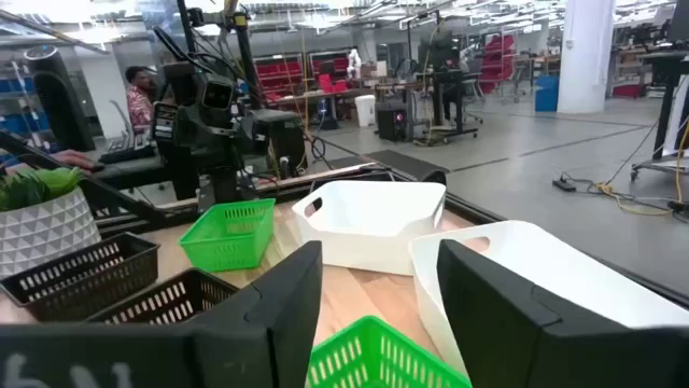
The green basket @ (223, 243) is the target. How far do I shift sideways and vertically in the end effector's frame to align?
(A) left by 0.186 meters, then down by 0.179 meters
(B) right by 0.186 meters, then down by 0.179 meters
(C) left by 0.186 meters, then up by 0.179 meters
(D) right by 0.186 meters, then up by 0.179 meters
A
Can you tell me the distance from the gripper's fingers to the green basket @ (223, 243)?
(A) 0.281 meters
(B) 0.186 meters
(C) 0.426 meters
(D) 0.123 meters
C
